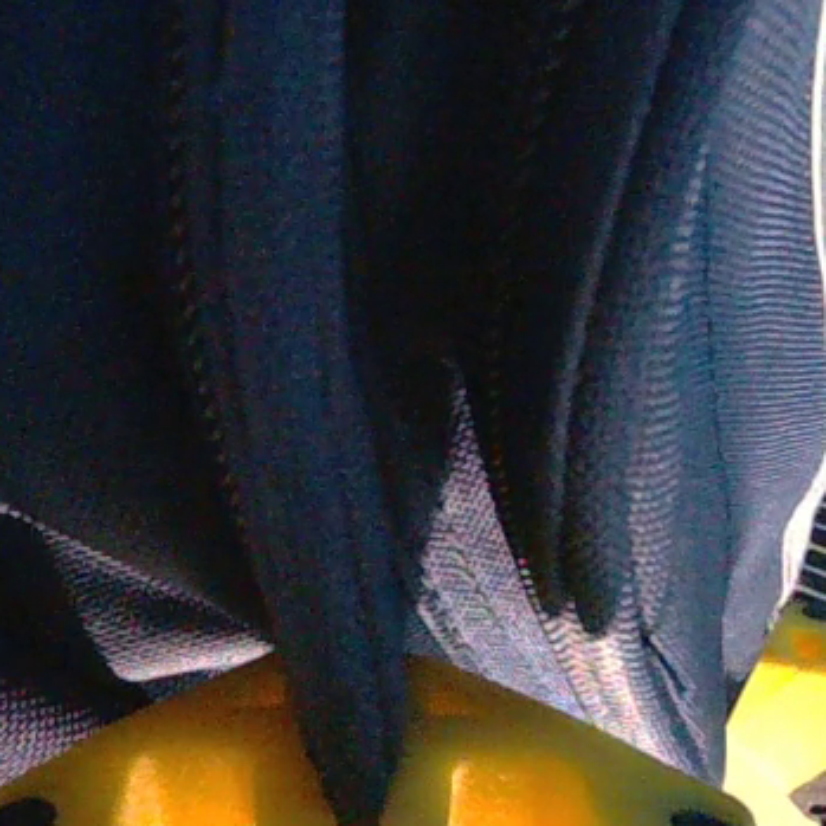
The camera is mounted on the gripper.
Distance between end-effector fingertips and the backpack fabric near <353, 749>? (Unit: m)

0.020 metres

